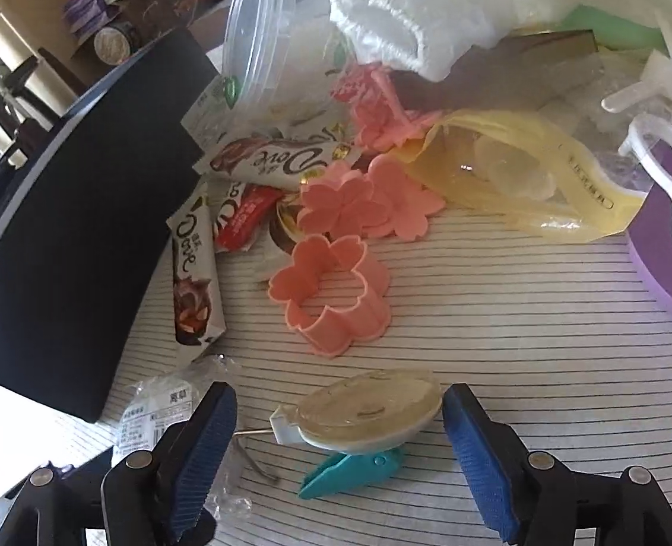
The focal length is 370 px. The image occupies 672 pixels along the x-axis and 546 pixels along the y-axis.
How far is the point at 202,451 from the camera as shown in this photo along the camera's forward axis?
0.267 ft

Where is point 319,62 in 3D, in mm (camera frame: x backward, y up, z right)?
(-163, 107, -9)

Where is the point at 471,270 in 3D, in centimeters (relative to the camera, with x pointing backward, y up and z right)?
(-15.3, 0.1, 5.9)

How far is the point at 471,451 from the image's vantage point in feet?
0.270

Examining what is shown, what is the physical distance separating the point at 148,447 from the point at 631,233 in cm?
21.3

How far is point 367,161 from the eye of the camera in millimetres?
183

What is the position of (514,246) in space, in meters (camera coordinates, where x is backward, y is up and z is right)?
(-0.150, 0.012, 0.080)

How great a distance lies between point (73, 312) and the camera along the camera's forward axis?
187 mm

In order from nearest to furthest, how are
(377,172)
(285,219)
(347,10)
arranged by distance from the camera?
(347,10)
(377,172)
(285,219)

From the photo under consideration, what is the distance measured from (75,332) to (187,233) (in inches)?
3.95

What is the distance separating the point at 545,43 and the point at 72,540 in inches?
8.50

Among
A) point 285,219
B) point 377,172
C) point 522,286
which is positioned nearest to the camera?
point 522,286

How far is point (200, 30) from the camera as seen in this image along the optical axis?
0.912 metres

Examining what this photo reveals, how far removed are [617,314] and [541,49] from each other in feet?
0.358

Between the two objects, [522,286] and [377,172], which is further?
[377,172]

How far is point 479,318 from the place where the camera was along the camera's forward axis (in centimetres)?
14.0

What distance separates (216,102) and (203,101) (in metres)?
0.019

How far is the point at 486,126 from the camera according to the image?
0.123m

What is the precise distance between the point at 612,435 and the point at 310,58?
208mm

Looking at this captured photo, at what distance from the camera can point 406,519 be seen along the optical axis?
10.9 cm

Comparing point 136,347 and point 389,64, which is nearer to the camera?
point 389,64

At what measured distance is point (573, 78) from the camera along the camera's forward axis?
0.363 ft
